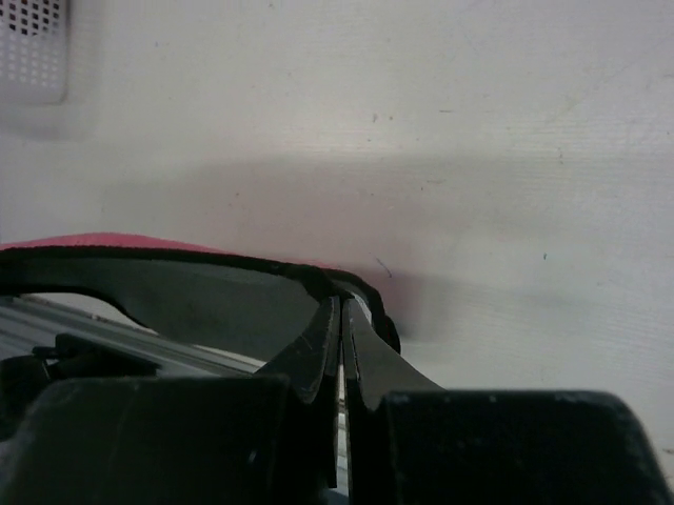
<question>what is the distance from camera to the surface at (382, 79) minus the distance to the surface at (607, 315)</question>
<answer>0.052 metres.</answer>
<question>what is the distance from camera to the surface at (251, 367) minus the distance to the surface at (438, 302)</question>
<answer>0.100 metres.</answer>
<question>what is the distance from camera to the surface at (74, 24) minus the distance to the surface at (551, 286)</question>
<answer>0.201 metres.</answer>
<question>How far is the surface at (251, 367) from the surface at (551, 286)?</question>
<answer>0.319 metres.</answer>
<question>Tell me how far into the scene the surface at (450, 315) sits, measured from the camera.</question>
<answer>0.363 metres.</answer>
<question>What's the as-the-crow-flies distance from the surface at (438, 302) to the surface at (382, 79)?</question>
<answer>0.203 metres.</answer>
